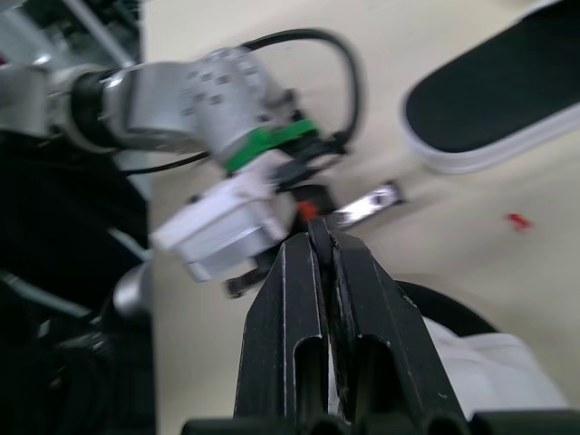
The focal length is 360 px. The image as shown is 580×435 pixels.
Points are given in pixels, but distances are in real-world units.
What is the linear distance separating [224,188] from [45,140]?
211mm

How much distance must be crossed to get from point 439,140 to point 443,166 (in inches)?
0.66

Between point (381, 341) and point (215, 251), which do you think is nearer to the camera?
point (381, 341)

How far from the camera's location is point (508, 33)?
23.7cm

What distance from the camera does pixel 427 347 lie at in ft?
0.203

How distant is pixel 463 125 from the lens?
218 millimetres

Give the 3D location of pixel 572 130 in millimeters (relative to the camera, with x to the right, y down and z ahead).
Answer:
(170, -56, 208)

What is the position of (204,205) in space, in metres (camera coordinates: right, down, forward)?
(-0.034, -0.007, 0.139)

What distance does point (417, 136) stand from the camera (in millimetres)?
227

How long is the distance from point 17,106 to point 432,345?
0.316m

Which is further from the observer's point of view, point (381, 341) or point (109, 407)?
point (109, 407)

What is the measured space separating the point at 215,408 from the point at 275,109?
19.8cm

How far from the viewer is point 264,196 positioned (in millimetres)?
148

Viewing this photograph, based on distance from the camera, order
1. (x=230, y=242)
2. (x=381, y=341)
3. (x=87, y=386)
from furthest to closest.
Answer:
(x=87, y=386) > (x=230, y=242) > (x=381, y=341)

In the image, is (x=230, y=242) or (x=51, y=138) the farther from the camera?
(x=51, y=138)

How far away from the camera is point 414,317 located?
6.7 centimetres

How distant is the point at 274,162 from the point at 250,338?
4.93 inches

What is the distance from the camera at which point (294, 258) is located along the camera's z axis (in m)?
0.079

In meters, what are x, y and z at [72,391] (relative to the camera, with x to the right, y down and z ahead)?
(-0.177, 0.136, 0.281)

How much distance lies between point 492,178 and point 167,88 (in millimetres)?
220

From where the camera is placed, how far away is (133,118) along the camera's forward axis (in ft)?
0.758

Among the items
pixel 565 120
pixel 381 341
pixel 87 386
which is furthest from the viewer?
pixel 87 386

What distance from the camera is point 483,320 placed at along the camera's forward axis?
0.598 ft
